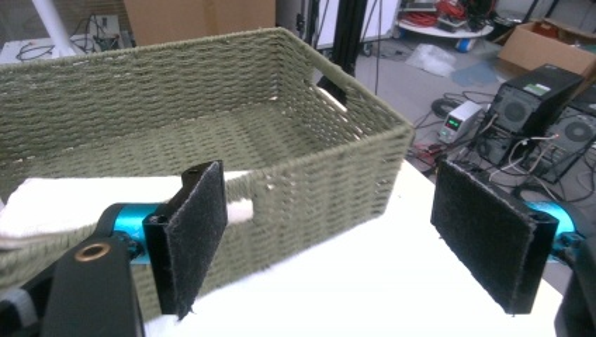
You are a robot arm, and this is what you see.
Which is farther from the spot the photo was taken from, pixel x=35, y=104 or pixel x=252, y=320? pixel x=35, y=104
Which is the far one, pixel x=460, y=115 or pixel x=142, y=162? pixel x=460, y=115
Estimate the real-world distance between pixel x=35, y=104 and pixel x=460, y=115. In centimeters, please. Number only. 153.7
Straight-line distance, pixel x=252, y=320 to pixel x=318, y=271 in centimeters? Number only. 7.5
